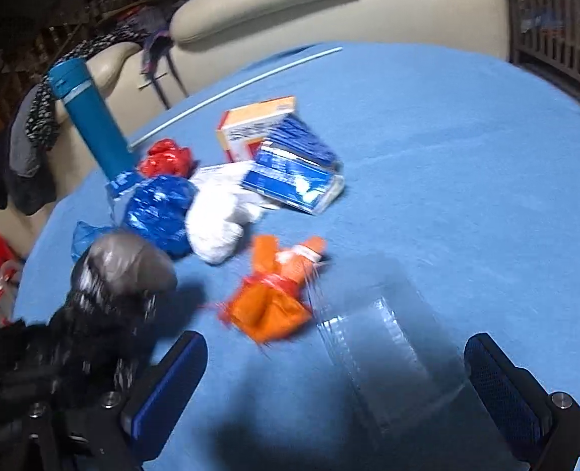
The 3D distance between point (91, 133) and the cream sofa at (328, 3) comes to 22.8 in.
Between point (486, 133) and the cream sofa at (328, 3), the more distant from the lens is the cream sofa at (328, 3).
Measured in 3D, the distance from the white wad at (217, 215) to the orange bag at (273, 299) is 3.0 in.
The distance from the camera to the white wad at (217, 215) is 8.2 in.
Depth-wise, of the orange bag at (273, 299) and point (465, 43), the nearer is the orange bag at (273, 299).
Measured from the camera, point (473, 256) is 6.5 in away.
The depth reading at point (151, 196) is 8.8 in.
